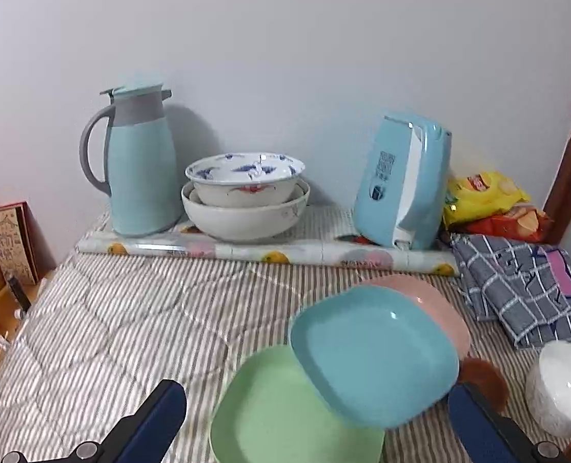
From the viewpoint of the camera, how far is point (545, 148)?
0.505m

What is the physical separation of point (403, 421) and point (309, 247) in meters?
0.275

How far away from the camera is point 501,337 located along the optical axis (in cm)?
33.4

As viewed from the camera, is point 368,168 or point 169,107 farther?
point 169,107

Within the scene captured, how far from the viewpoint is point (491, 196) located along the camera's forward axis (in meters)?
0.471

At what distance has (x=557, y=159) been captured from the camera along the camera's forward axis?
0.510m

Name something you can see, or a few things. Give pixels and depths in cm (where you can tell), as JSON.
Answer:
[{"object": "teal thermos", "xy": [139, 162], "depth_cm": 43.6}, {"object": "white bowl", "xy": [567, 396], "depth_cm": 22.2}, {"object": "blue plate", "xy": [374, 355], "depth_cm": 27.3}, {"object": "pink plate", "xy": [431, 303]}, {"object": "green plate", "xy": [292, 442], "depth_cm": 22.8}]

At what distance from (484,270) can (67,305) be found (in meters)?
0.577

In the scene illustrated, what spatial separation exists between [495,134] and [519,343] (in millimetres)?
417

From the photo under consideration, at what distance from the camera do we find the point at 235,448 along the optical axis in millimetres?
219

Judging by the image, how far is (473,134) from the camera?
1.707 feet

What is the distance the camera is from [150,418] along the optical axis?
75 mm

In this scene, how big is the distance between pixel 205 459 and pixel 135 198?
0.386 metres

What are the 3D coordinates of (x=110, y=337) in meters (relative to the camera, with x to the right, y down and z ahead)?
(-0.213, 0.115, 0.320)

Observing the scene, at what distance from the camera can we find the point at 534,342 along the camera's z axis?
315mm

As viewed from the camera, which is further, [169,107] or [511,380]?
[169,107]

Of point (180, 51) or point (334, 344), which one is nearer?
point (334, 344)

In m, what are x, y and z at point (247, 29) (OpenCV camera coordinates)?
(-0.072, -0.347, 0.454)
